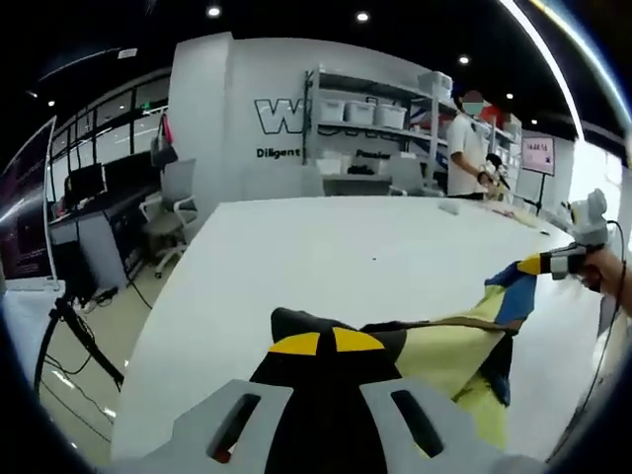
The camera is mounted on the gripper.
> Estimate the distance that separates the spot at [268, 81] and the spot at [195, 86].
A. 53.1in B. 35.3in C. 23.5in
B
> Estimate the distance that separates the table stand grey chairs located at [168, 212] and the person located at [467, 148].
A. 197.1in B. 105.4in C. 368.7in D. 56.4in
B
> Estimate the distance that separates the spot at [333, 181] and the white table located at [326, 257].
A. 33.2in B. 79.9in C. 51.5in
B
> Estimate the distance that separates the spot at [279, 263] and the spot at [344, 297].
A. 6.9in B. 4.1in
A
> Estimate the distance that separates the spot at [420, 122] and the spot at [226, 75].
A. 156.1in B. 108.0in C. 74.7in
B
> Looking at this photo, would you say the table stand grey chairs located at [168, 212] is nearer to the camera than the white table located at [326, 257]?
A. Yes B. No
B
